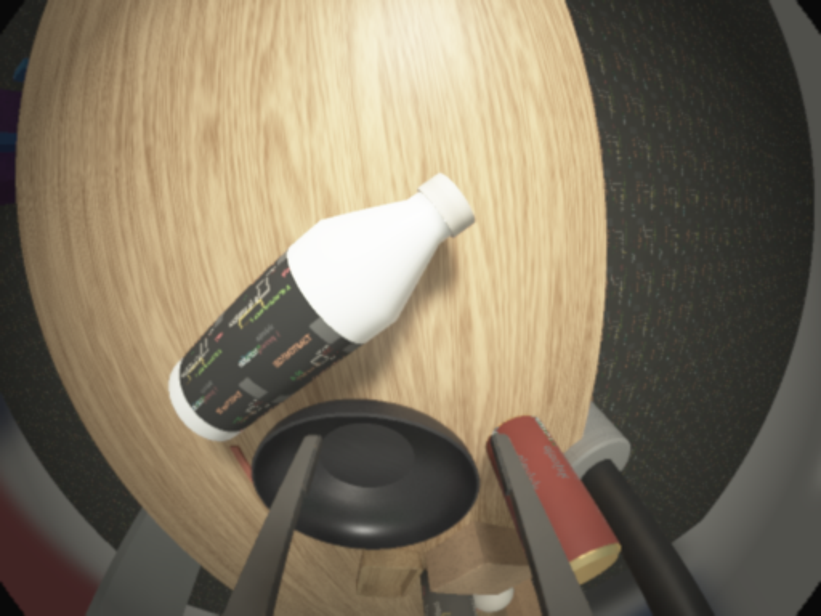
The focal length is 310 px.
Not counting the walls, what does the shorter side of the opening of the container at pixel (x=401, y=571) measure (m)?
0.059
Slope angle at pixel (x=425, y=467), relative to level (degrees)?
23
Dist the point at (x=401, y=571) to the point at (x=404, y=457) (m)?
0.235
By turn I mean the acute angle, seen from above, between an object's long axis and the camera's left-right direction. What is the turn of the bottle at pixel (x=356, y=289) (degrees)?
36
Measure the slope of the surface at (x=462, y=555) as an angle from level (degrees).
90
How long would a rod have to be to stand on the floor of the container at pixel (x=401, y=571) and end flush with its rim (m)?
0.019
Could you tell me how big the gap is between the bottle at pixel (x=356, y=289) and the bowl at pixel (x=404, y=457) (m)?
0.010
